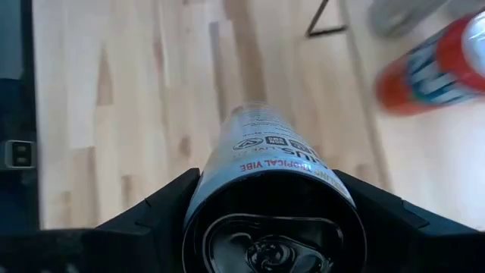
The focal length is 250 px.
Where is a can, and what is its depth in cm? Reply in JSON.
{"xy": [271, 202], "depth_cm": 7.0}
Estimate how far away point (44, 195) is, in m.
0.414
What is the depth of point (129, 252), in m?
0.050
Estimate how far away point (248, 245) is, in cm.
7.1
